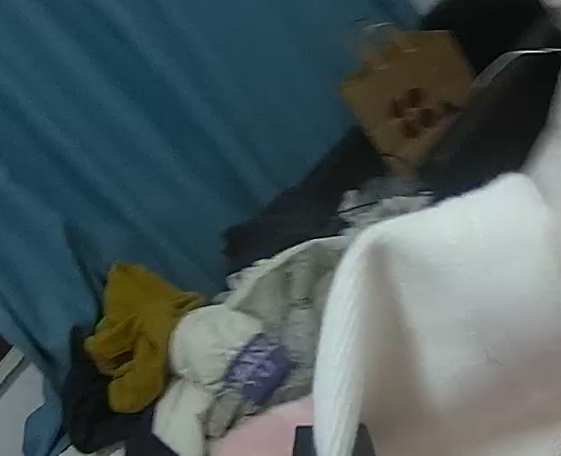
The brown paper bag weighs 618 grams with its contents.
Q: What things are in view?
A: A blue curtain, a brown paper bag, a pile of clothes in various colours, and a white cloth up close.
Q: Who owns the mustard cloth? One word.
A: Unknown
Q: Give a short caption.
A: Messy clothes heap beside a curtain
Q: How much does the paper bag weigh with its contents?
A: The paper bag weighs 618 grams with its contents.
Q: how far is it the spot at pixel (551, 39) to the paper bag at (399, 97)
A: 0.46 m.
